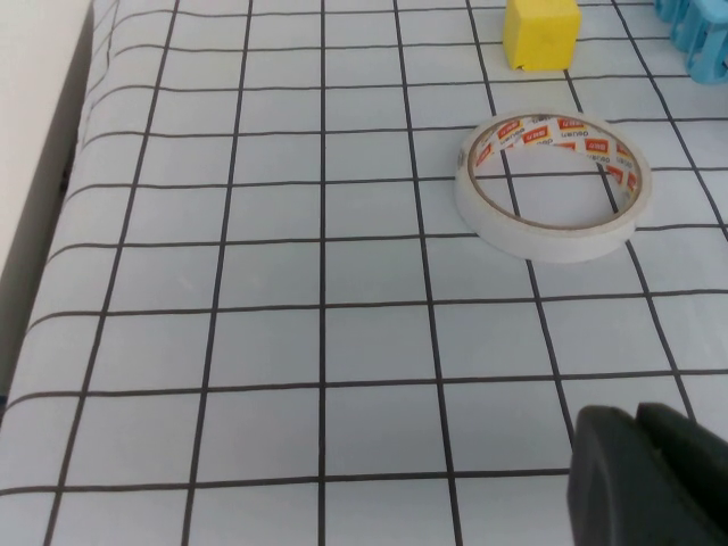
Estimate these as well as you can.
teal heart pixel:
Not in this picture
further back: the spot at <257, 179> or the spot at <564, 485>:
The spot at <257, 179>
